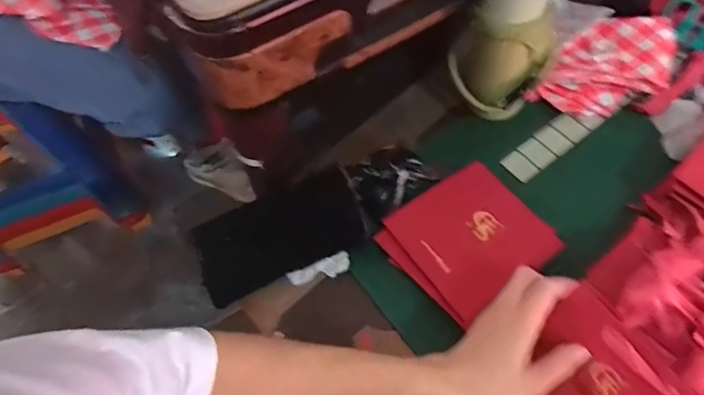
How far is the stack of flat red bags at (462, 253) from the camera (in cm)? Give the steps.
Edges: (409, 201), (490, 302)
Actual size ≈ 14.2 cm
Size in the image = sqrt((490 - 409)^2 + (302 - 201)^2) = 129 px
Focal length ≈ 490 px
Depth = focal length * actual size / size in the image = 490 * 14.2 / 129 = 53.9 cm
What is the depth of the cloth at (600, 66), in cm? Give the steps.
Edges: (524, 99), (673, 28)
Actual size ≈ 22.1 cm
Size in the image = sqrt((673 - 524)^2 + (99 - 28)^2) = 165 px
Depth = focal length * actual size / size in the image = 490 * 22.1 / 165 = 65.6 cm
